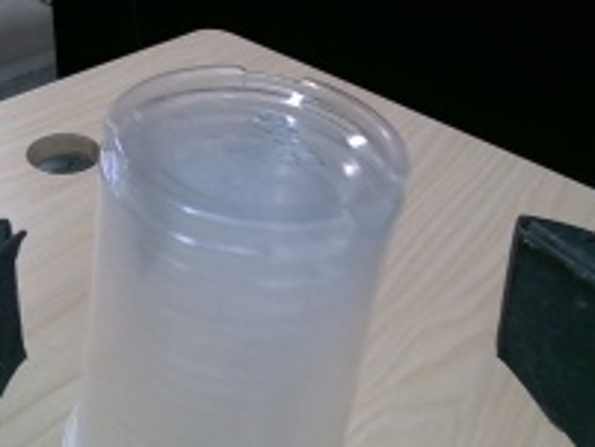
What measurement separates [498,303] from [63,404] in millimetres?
238

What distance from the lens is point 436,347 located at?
0.339m

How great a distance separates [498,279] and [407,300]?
0.208 ft

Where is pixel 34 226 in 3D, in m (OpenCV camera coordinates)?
(-0.150, 0.002, 0.348)

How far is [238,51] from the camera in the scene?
57.2 cm

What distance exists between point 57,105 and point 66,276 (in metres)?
0.181

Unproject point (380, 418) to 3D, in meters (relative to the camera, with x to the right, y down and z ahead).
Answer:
(0.036, 0.087, 0.297)

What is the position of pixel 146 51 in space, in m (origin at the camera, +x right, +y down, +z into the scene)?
(-0.131, -0.149, 0.542)

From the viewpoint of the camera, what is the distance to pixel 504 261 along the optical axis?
405mm

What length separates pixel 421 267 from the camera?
1.262 feet

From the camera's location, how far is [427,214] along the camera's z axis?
42.7 cm

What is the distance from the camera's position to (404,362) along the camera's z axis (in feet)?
1.070

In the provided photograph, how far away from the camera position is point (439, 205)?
438 millimetres

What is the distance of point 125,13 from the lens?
1.444m

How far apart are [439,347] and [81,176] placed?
0.232m

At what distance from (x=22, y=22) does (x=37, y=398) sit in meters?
1.732

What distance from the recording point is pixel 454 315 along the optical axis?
35.9cm

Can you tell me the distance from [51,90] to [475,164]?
0.319 m
